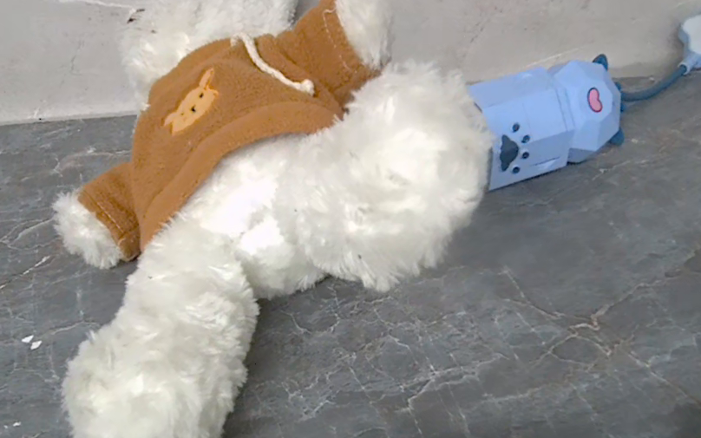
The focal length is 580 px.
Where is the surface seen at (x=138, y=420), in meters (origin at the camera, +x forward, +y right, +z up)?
(0.211, -0.080, -0.071)

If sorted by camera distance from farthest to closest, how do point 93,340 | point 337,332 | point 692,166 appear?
1. point 692,166
2. point 337,332
3. point 93,340

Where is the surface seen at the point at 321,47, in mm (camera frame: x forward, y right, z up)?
(308, -16, 80)

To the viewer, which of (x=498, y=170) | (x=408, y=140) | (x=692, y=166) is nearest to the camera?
(x=408, y=140)

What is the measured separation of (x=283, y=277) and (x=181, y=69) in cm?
12.9

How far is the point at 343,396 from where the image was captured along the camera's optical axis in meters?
0.278

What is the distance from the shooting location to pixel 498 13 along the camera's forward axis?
0.467 meters

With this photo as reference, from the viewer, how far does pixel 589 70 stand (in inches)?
14.19

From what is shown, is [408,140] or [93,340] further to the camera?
[93,340]

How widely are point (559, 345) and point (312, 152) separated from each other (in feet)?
0.525

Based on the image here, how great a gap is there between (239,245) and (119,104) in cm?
28.6

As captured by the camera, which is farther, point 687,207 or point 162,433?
point 687,207

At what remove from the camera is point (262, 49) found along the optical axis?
0.320m

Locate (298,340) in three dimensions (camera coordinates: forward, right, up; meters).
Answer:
(0.303, -0.028, -0.061)

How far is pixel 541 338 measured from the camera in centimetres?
29.5

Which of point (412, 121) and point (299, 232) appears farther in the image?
point (299, 232)

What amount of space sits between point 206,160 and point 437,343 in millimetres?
143

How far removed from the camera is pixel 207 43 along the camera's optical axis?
0.341 metres

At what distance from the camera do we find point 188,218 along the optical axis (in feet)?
0.911

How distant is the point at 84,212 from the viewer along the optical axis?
32.3 cm

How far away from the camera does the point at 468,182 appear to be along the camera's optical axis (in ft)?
0.663

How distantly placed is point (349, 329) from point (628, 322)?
0.474ft

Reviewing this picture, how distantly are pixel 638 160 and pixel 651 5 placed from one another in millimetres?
145
